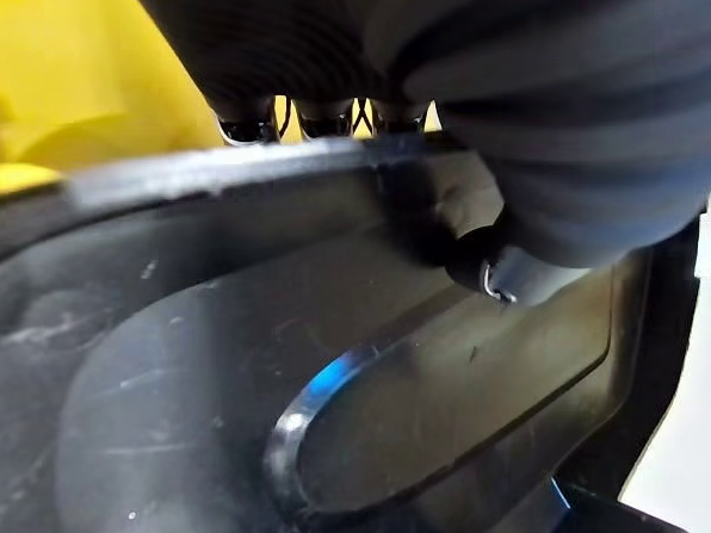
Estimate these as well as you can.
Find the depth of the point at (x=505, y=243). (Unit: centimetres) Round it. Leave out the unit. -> 8
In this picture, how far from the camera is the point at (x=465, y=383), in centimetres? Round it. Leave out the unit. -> 11
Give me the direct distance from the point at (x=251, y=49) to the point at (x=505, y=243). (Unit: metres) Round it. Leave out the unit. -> 0.06
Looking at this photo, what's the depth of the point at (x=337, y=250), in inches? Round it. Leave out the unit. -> 3
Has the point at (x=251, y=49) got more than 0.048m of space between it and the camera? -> Yes
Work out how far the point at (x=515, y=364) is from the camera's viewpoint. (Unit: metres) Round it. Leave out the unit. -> 0.12
